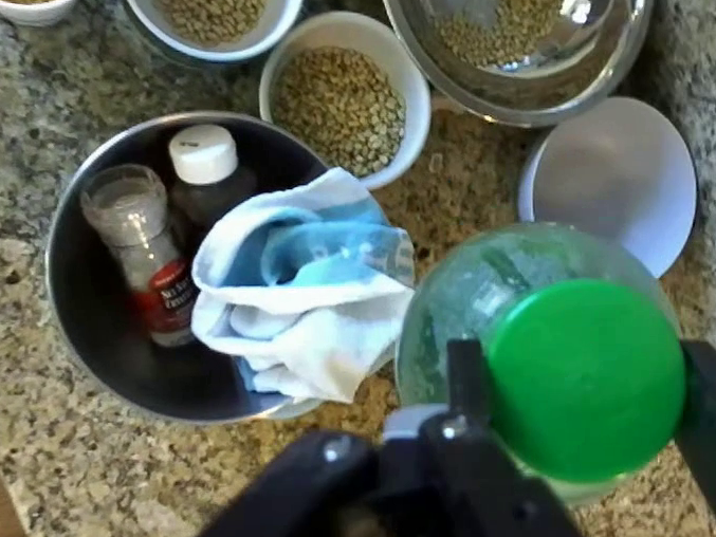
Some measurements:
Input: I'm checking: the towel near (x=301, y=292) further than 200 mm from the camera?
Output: Yes
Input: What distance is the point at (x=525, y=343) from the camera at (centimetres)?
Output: 15.0 cm
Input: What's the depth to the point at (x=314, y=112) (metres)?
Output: 0.604 m
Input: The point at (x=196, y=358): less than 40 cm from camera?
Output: No
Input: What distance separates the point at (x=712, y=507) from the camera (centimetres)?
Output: 13.5 cm
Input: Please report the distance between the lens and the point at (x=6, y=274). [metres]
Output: 0.580 m
